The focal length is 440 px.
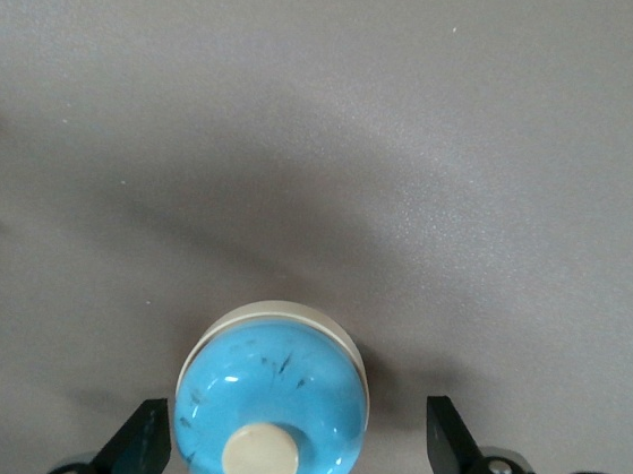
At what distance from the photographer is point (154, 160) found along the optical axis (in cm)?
14.6

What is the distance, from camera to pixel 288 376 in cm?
11.8

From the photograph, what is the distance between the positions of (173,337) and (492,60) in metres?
0.141

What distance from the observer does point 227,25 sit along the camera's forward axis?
5.56 inches

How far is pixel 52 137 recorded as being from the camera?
145mm

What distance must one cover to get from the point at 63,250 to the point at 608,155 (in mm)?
186

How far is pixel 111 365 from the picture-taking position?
0.153 m

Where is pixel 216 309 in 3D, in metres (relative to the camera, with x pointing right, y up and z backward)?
(-0.034, -0.025, -0.151)

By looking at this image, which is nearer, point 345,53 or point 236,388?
point 236,388

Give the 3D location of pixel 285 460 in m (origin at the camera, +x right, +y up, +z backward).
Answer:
(-0.008, -0.058, -0.112)

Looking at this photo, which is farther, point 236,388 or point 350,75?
point 350,75

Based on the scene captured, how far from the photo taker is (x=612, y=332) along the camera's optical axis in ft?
0.489

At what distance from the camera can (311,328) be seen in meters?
0.135

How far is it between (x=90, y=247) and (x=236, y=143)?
0.061 m

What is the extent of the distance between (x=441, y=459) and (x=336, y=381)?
0.040m

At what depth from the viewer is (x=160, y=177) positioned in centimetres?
14.6
